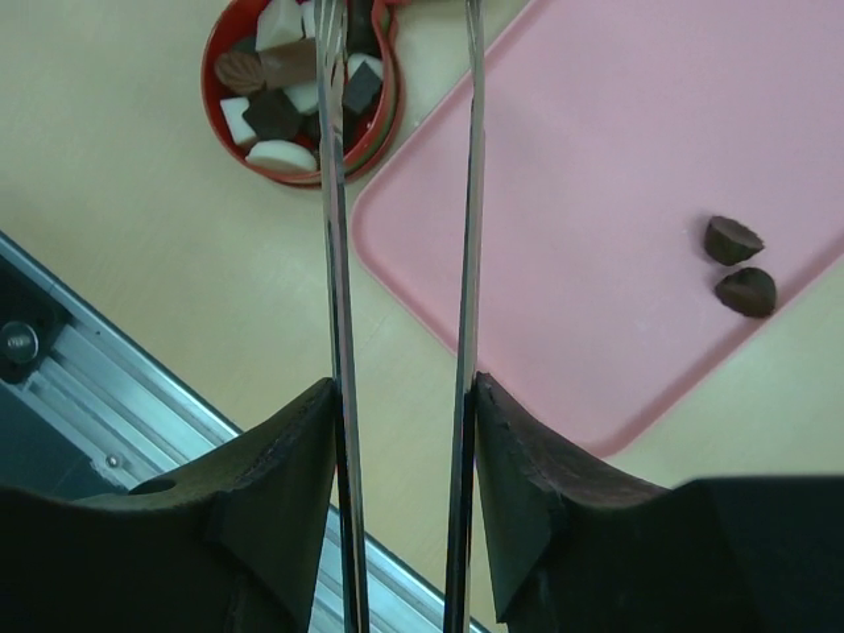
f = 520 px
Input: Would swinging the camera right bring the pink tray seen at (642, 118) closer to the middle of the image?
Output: yes
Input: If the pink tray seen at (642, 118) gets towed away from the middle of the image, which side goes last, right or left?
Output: left
